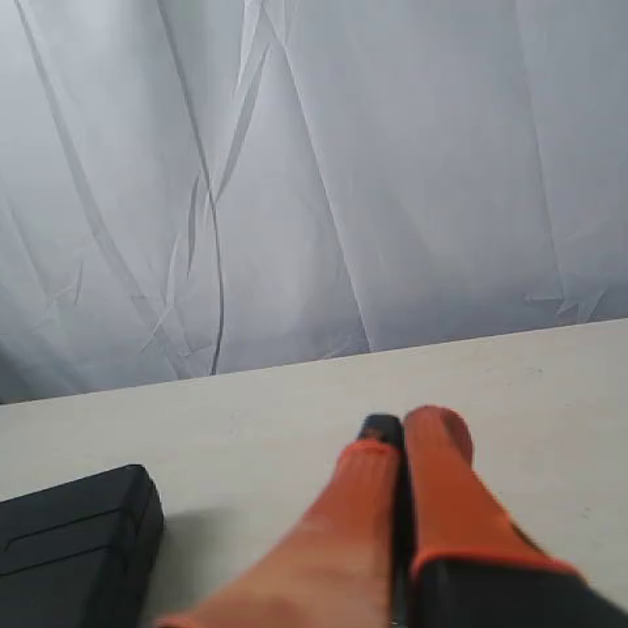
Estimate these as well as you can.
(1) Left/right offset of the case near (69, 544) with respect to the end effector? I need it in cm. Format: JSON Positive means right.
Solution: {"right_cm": -22.0}
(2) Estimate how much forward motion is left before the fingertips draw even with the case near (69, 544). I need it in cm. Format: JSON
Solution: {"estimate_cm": 24.6}
